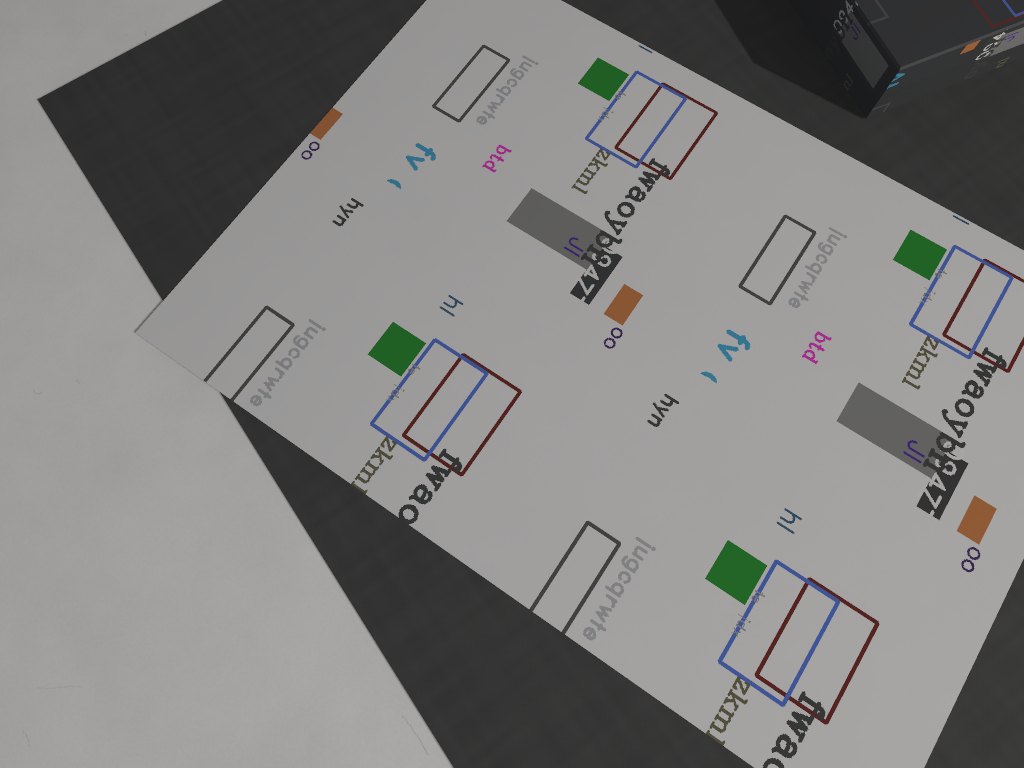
From the camera's point of view, is point (345, 757) or point (50, 282) farther away?
Point (50, 282).

What's the camera's distance to point (705, 560) (inches)?
10.1 inches.

between point (654, 669) and point (172, 263) which is further from camera
Point (172, 263).

Is point (460, 361) at less than 17 inches from the camera? Answer yes or no.
Yes.

How far apart are point (654, 669) and point (460, 361) in real space, point to point (inches)?
4.8 inches.

Tell me how far into the scene point (487, 367) sits, measured from the camera. Answer in inches.
10.9 inches.

